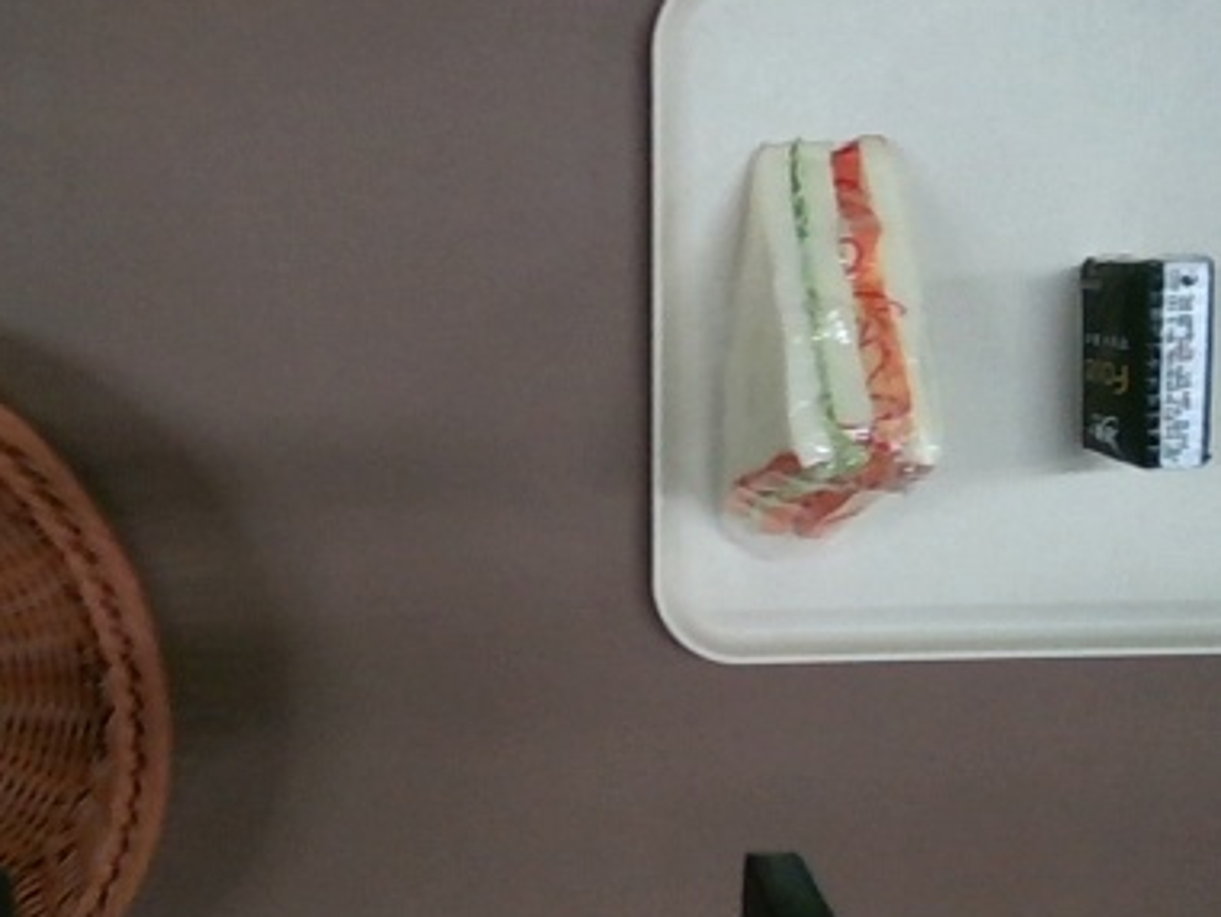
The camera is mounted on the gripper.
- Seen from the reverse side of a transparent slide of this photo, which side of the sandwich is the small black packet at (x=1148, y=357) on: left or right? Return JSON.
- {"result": "left"}
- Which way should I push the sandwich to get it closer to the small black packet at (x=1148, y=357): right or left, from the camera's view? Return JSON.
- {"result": "right"}
